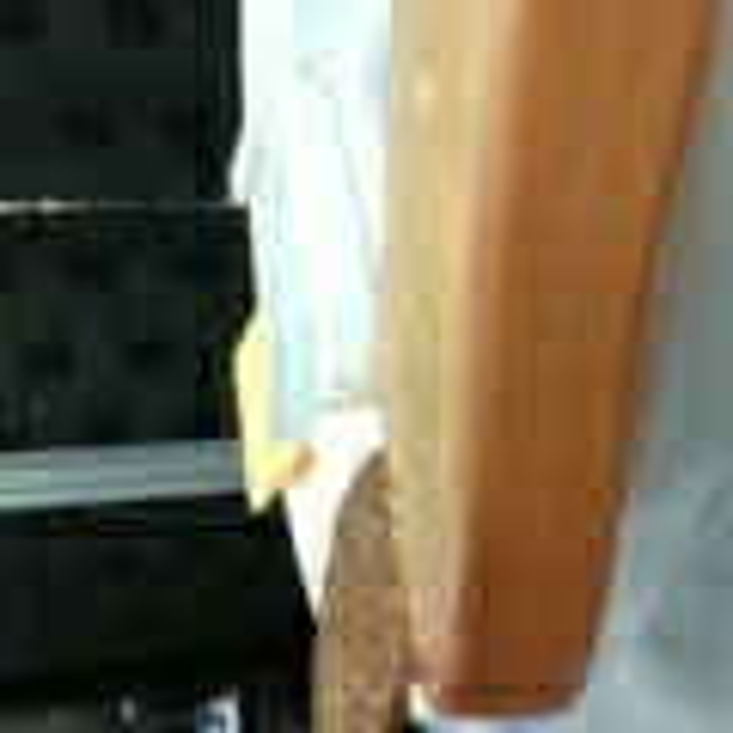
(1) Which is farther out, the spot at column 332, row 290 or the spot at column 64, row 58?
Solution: the spot at column 64, row 58
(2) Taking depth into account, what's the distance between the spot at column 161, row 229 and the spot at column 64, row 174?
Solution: 7.5 centimetres
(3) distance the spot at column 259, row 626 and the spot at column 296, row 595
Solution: 4.7 centimetres
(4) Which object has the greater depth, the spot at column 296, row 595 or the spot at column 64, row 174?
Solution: the spot at column 296, row 595
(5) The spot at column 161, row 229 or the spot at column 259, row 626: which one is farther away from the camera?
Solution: the spot at column 259, row 626
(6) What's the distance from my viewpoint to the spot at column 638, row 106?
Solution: 5.6 centimetres
